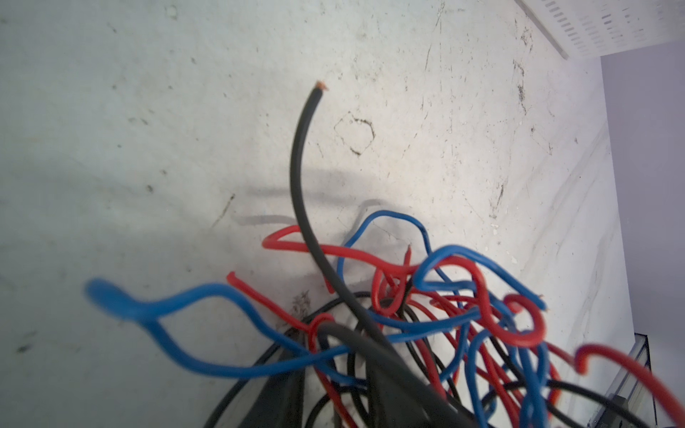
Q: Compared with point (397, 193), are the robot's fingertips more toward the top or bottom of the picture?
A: The robot's fingertips are closer to the bottom edge than point (397, 193).
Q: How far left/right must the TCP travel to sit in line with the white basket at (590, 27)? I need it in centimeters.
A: Roughly 27.2 centimeters to the right.
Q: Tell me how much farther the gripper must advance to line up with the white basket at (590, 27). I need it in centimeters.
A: Something like 24.3 centimeters.
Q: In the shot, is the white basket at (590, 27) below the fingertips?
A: No.
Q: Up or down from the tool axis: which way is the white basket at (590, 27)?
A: Go up.
